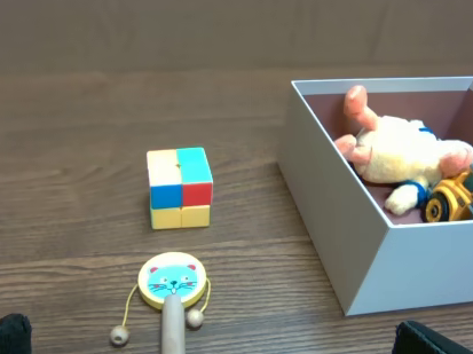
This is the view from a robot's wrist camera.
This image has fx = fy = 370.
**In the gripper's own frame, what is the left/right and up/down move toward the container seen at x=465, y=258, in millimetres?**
right by 159 millimetres, down by 62 millimetres

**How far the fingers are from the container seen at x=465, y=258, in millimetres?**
about 210 millimetres

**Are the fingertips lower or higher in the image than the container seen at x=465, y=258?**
lower

